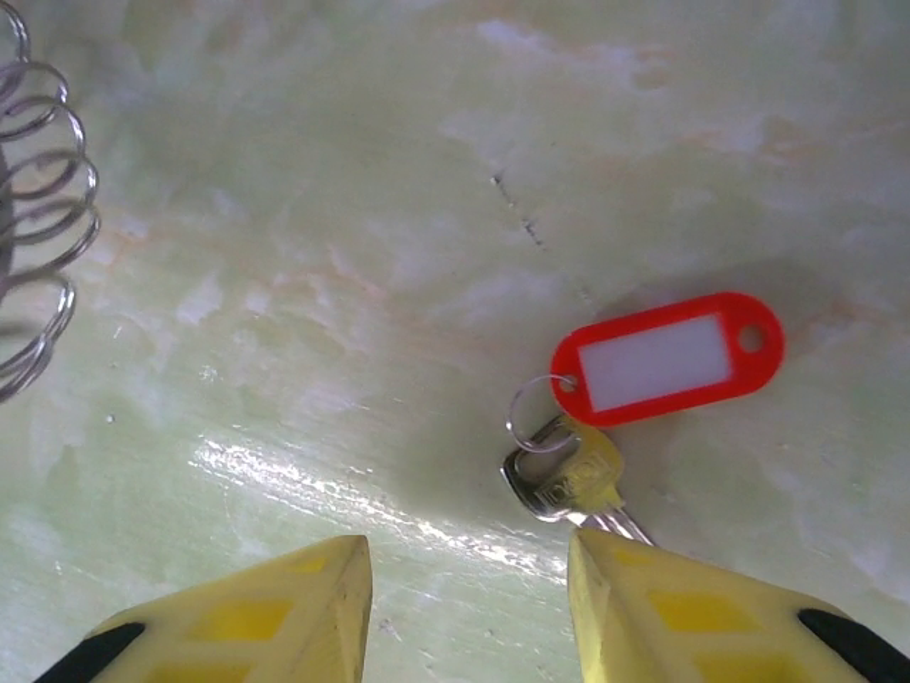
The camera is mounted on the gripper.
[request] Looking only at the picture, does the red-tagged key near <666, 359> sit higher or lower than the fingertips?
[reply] In the picture, the red-tagged key near <666, 359> appears higher than the fingertips.
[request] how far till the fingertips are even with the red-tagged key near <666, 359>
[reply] Looks like 0.036 m.
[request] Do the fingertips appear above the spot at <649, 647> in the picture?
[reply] Yes.
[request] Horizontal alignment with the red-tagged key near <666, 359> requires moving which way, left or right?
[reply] From what I can see, right.
